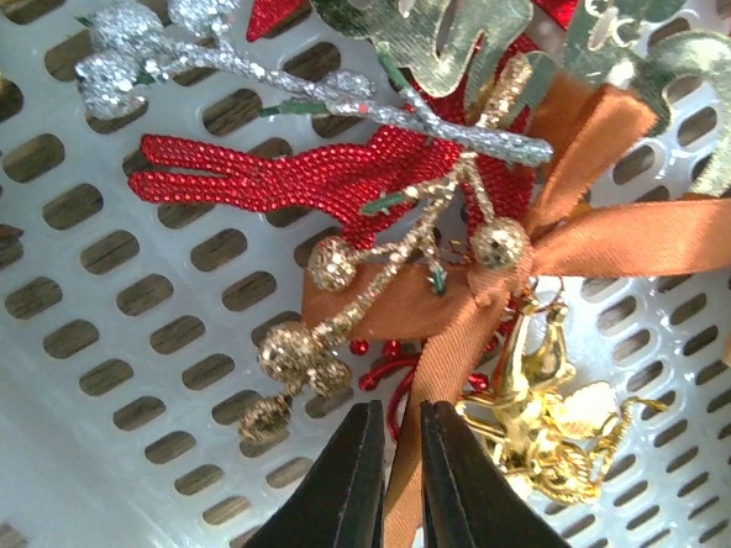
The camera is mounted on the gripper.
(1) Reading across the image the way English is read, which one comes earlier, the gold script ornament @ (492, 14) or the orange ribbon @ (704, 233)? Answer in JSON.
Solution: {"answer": "the gold script ornament"}
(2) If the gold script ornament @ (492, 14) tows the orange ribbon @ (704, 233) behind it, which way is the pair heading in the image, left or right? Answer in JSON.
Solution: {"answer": "left"}
